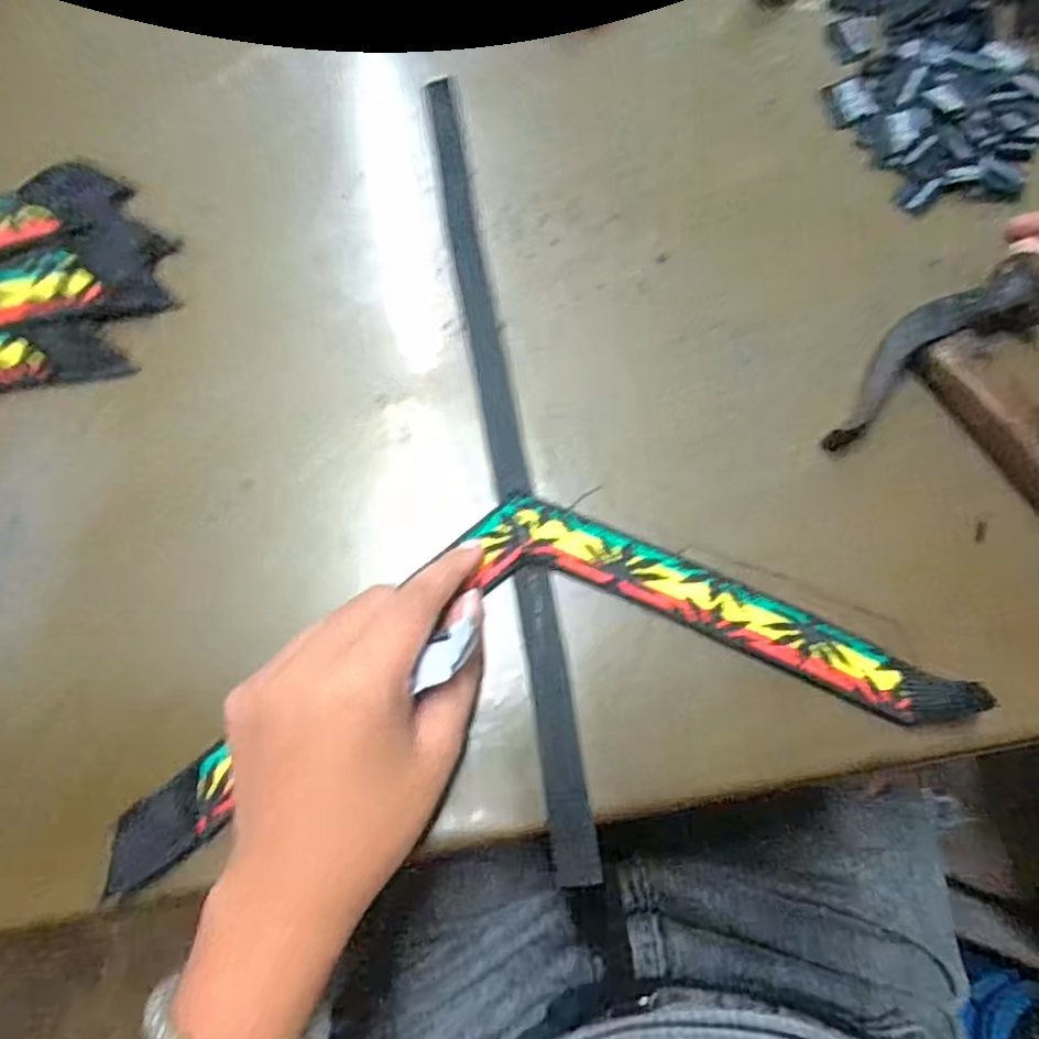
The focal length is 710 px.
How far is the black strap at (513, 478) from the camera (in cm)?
31.3
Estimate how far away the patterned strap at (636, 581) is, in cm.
28.1
